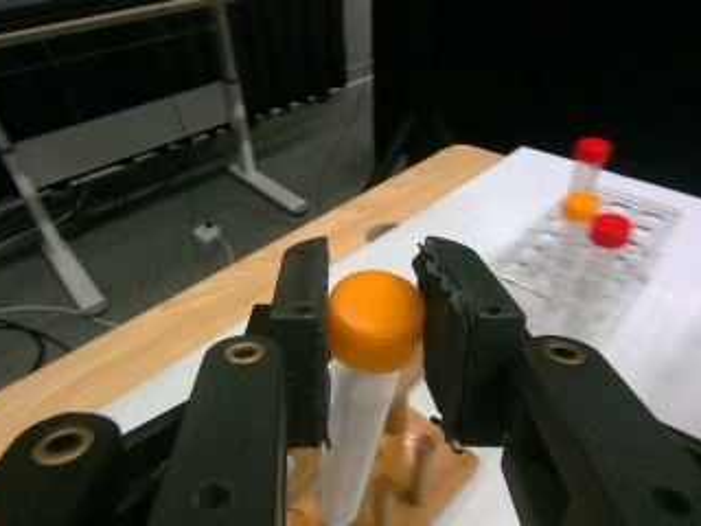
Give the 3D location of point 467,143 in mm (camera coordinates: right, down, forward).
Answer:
(366, -375, 1509)

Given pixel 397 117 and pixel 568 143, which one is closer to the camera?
pixel 568 143

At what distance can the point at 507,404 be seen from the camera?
0.254 feet

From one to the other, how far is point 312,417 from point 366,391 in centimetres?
2.1

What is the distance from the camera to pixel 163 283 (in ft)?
4.67

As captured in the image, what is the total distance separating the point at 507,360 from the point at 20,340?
4.962ft

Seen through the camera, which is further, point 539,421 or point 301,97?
point 301,97

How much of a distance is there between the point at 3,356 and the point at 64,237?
21.57 inches

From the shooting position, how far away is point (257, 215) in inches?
66.56

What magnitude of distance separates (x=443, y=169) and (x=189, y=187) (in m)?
1.48

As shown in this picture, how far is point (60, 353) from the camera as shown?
120.5cm

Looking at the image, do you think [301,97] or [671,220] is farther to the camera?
[301,97]

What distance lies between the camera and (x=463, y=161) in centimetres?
65.5

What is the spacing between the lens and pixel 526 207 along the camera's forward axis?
1.715 ft

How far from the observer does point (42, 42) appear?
1.54m

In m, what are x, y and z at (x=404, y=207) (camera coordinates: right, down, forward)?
(0.063, -0.066, 0.570)

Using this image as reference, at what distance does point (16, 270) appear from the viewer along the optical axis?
1.50m

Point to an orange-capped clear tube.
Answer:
(373,325)
